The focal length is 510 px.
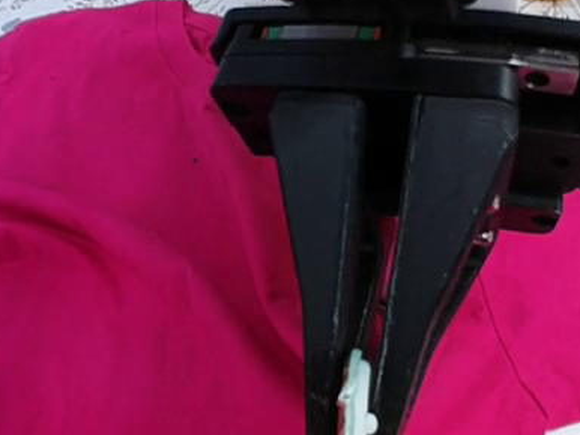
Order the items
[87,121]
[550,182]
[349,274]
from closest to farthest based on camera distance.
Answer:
[349,274] < [550,182] < [87,121]

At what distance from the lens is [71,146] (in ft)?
0.925

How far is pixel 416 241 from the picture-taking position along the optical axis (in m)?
0.093

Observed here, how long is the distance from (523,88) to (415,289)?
0.175ft

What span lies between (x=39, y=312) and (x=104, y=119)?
0.408 ft

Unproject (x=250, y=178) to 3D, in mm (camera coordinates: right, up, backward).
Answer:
(-21, 20, -264)

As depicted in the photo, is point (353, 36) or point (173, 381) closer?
point (353, 36)

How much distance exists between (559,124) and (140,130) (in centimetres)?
23.6

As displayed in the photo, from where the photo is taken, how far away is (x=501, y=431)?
191mm

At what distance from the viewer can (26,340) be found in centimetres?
21.6

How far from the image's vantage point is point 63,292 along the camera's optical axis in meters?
0.230

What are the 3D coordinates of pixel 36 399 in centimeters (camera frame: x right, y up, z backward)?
(-11.4, -7.9, -20.0)

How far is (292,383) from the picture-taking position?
0.207m

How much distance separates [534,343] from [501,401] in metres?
0.033

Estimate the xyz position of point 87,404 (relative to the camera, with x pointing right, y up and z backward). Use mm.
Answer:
(-89, -79, -201)

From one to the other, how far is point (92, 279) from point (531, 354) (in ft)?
0.686

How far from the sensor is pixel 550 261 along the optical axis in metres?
0.237

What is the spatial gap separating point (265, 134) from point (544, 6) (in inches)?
14.71

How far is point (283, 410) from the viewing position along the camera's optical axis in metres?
0.200

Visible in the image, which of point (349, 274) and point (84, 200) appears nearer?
point (349, 274)

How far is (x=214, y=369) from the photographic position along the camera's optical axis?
210 millimetres

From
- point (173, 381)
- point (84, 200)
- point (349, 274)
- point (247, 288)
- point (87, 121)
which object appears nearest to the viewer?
point (349, 274)
